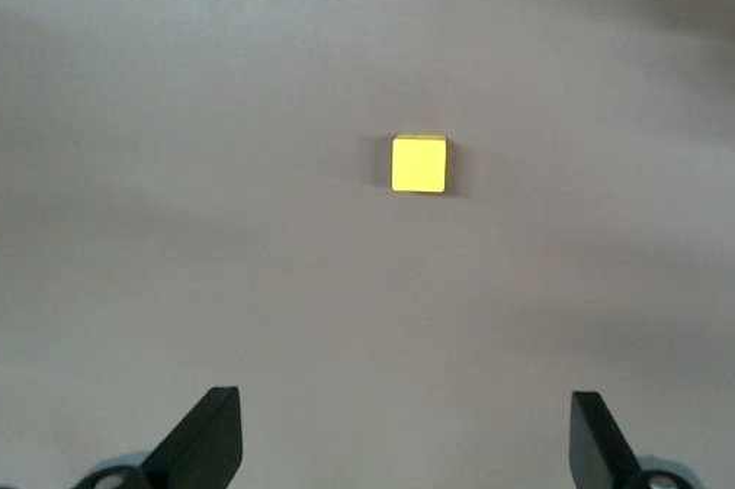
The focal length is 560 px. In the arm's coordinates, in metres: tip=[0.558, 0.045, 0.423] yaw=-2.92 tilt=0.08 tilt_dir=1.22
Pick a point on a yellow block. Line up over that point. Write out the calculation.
Yellow block: pixel (420, 155)
Where the gripper would land: (450, 184)
Error right in the image ~ -0.026 m
Error up in the image ~ 0.035 m
Image right, in the arm's axes = (cos(yaw), sin(yaw)) = (cos(-2.92), sin(-2.92)) = (-0.976, -0.220)
Image up, in the arm's axes = (-sin(yaw), cos(yaw)) = (0.220, -0.976)
Move = error right * image right + error up * image up = -0.026 * (-0.976, -0.220) + 0.035 * (0.220, -0.976) = (0.033, -0.028) m
New position = tip + move = (0.558, 0.045) + (0.033, -0.028) = (0.591, 0.017) m
Length of the move = sqrt(0.033**2 + (-0.028)**2) = 0.043 m
Lined up already (within 0.02 m)? 0.043 >= 0.02, so no
